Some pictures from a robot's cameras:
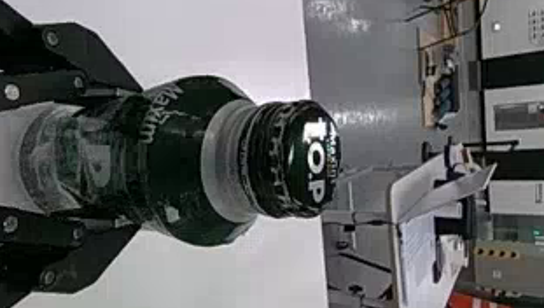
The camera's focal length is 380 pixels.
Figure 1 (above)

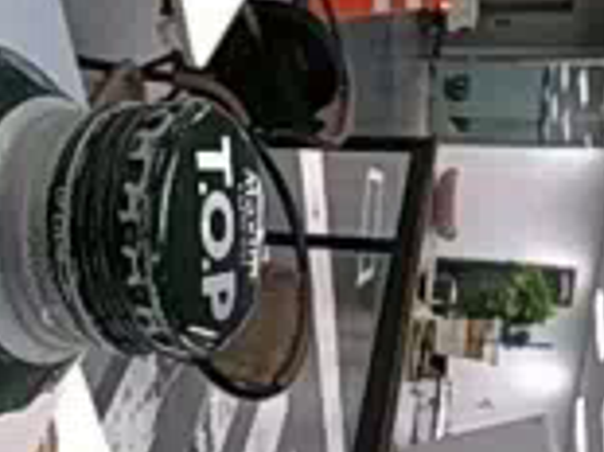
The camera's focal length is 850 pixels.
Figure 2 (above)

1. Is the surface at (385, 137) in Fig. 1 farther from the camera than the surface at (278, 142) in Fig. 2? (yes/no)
Yes.
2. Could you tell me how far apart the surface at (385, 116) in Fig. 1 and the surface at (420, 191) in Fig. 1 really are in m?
2.36
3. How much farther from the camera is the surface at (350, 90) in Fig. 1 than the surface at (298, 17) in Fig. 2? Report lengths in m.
1.21
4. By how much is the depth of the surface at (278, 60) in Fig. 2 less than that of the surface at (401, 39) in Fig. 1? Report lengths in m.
2.05
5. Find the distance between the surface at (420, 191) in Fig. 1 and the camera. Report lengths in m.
1.21
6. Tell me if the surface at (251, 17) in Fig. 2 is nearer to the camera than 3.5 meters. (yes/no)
Yes.
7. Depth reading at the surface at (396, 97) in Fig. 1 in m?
3.67
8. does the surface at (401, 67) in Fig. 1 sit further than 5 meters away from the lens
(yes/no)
No.
